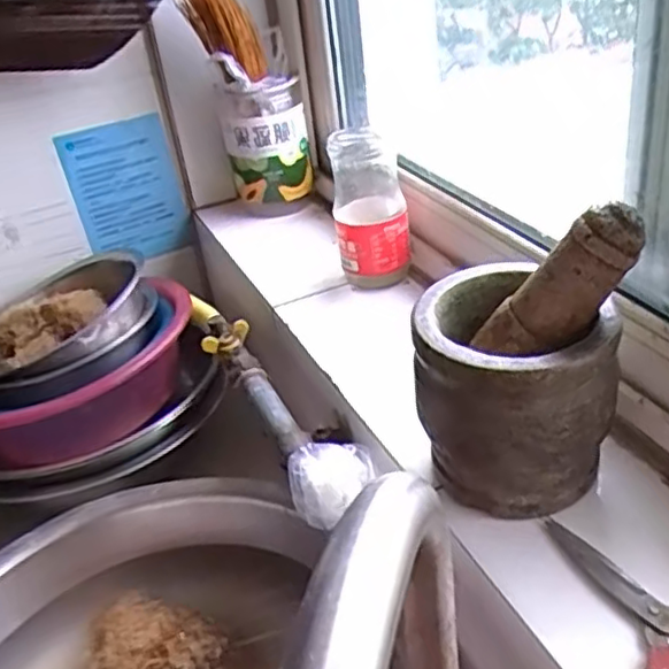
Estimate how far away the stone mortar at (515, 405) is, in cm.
40.5
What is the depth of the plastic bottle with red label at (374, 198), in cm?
61.3
